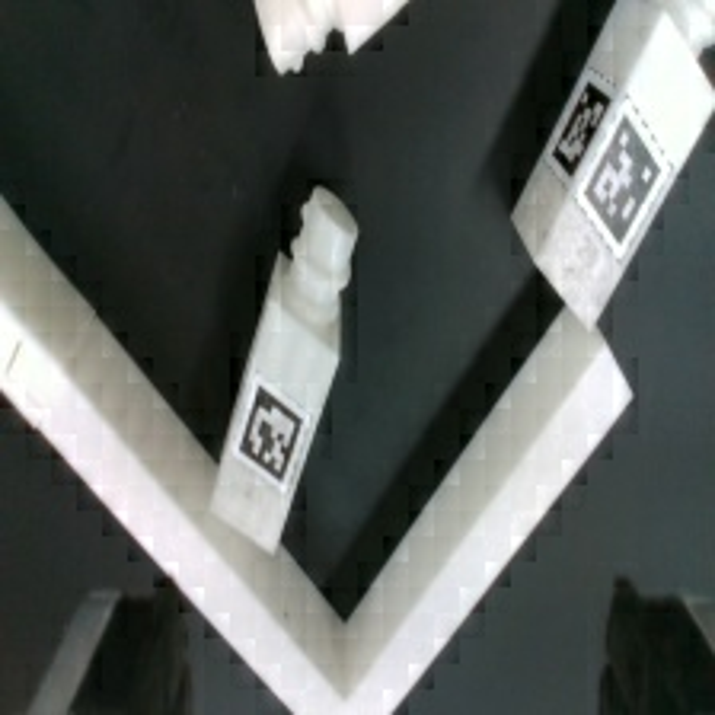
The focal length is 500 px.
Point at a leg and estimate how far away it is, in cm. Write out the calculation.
Position in the image: (282, 352)
Edges: (251, 357), (331, 379)
Span in the image = sqrt((331 - 251)^2 + (379 - 357)^2) = 83 px
Actual span ≈ 3.1 cm
Distance = focal length * actual span / span in the image = 500 * 3.1 / 83 = 18.7 cm
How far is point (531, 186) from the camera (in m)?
0.208
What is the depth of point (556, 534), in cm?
26.0
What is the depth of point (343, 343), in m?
0.228
